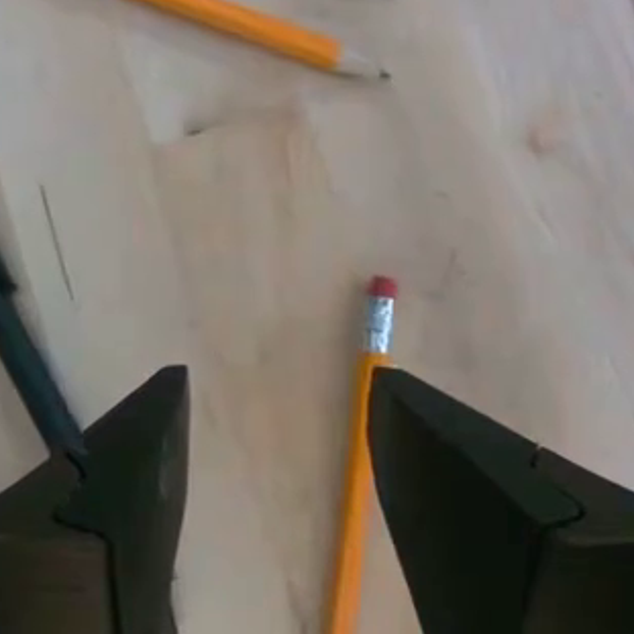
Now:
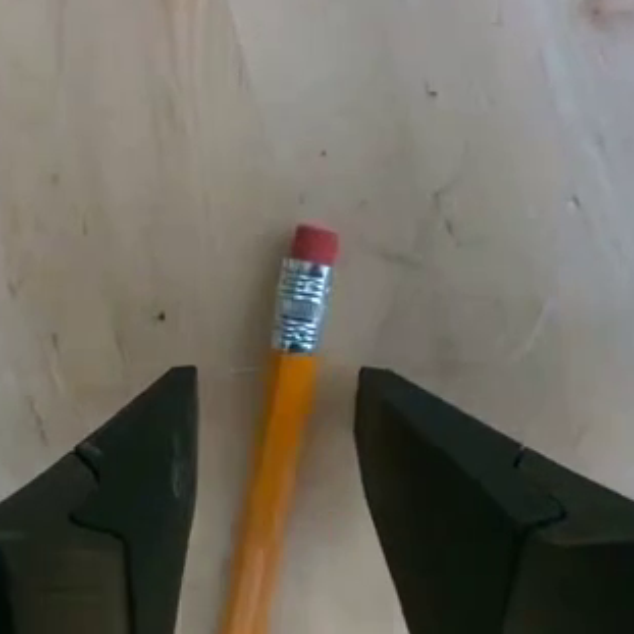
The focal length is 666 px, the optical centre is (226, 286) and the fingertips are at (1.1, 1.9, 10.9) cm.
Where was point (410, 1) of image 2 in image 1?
[428, 143]
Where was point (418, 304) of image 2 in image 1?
[447, 320]
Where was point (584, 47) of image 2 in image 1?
[529, 164]
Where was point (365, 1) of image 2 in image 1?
[402, 144]
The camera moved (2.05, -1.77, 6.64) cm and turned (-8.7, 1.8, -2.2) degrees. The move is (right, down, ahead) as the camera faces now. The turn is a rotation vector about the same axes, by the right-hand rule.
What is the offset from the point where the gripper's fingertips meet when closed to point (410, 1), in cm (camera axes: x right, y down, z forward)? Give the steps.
In image 1: (428, 143)
Lens distortion: small
Corrected for the turn = (428, 143) rotated by (8.7, -1.8, 2.2) degrees = (421, 43)
Disparity in y = 43 - 1 = 42 px
Pixels from centre = 43 - 286 = -243 px
Depth = (focal length * move down - pixels from centre * move ahead) / disparity = (666 * (-1.77) - (-243) * 6.64) / 42 = (-1178.82 - (-1613.52)) / 42 = 434.7 / 42 = 10.3 cm
Right of the camera = (x - centre x) * depth / focal length = (410 - 226) * 10.3 / 666 = 2.8 cm
Down from the camera = (y - centre y) * depth / focal length = (1 - 286) * 10.3 / 666 = -4.4 cm
Offset = (right, down, depth) - fingertips = (2.8, -4.4, 10.3) - (1.1, 1.9, 10.9) = (1.7, -6.3, -0.6) cm
Would the fingertips close on that exact spot? no
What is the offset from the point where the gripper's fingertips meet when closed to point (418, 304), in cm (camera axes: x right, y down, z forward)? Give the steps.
In image 1: (447, 320)
Lens distortion: small
Corrected for the turn = (447, 320) rotated by (8.7, -1.8, 2.2) degrees = (425, 227)
Disparity in y = 227 - 304 = -77 px
Pixels from centre = 227 - 286 = -59 px
Depth = (focal length * move down - pixels from centre * move ahead) / disparity = (666 * (-1.77) - (-59) * 6.64) / (-77) = (-1178.82 - (-391.76)) / (-77) = -787.06 / (-77) = 10.2 cm
Right of the camera = (x - centre x) * depth / focal length = (418 - 226) * 10.2 / 666 = 2.9 cm
Down from the camera = (y - centre y) * depth / focal length = (304 - 286) * 10.2 / 666 = 0.3 cm
Offset = (right, down, depth) - fingertips = (2.9, 0.3, 10.2) - (1.1, 1.9, 10.9) = (1.8, -1.6, -0.7) cm
Would the fingertips close on that exact spot? maybe
